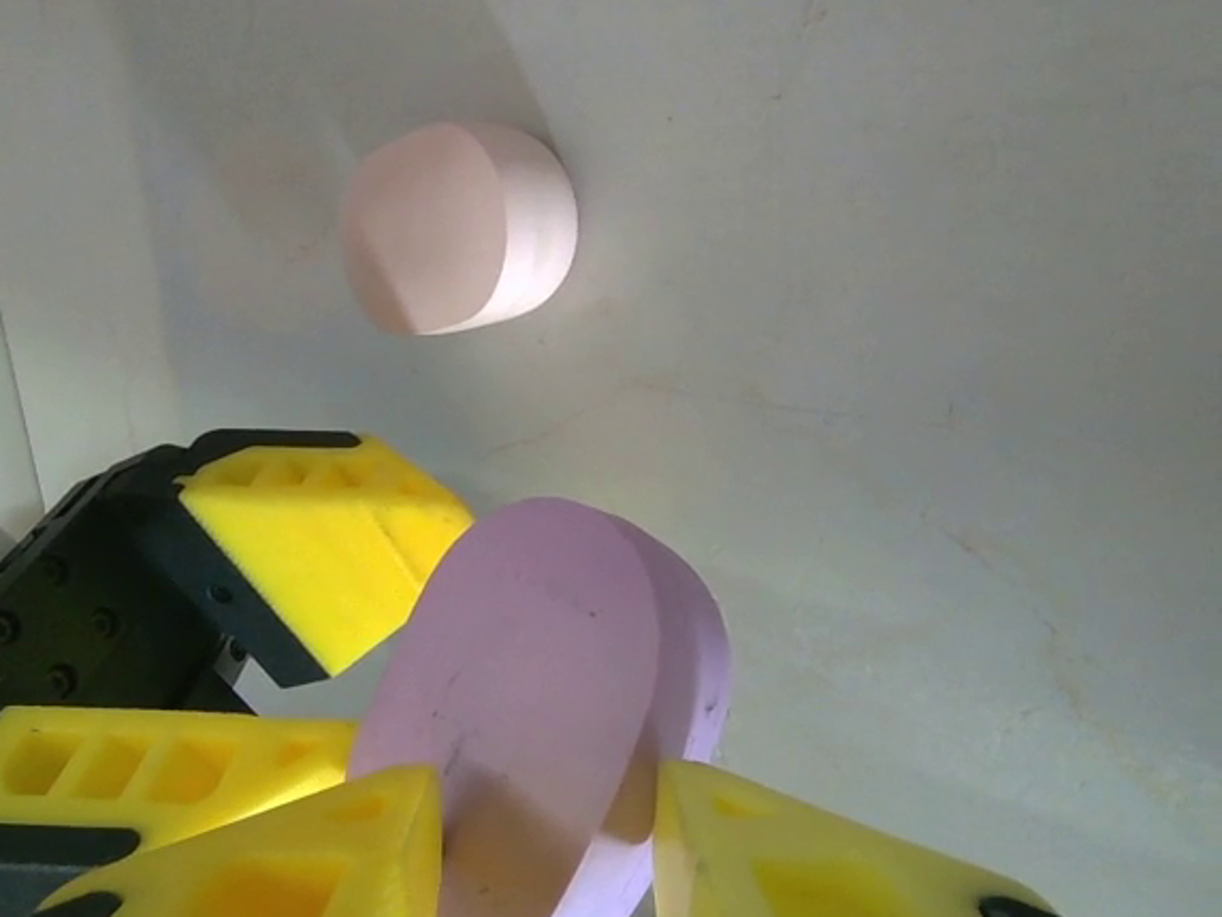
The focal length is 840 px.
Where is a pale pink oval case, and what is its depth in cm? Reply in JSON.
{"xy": [461, 212], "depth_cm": 16.1}
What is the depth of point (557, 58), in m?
0.17
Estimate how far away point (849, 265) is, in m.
0.14
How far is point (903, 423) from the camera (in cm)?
13.5
